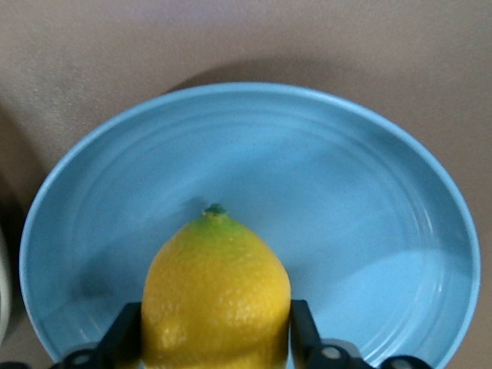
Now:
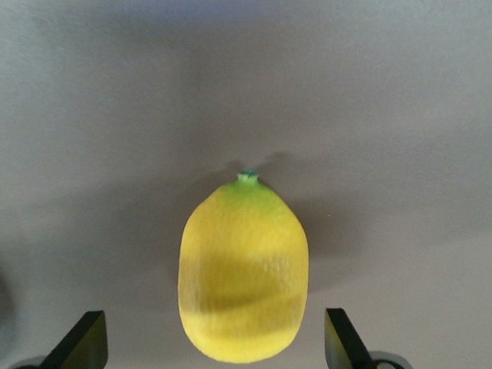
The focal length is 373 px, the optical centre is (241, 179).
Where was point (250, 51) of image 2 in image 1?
out of view
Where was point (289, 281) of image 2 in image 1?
moved
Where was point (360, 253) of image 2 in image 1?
out of view
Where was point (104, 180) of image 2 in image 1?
out of view
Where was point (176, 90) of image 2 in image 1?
out of view
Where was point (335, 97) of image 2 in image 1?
out of view
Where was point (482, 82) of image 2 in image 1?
out of view
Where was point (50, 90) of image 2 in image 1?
out of view
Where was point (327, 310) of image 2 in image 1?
on the gripper
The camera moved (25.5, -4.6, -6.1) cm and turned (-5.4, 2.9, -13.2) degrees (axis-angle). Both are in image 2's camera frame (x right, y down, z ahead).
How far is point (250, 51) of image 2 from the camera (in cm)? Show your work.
In image 1: out of view, so can't triangulate
Depth ≈ 15.9 cm
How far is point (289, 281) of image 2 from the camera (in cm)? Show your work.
In image 1: it moved, so can't triangulate
Depth ≈ 15.7 cm
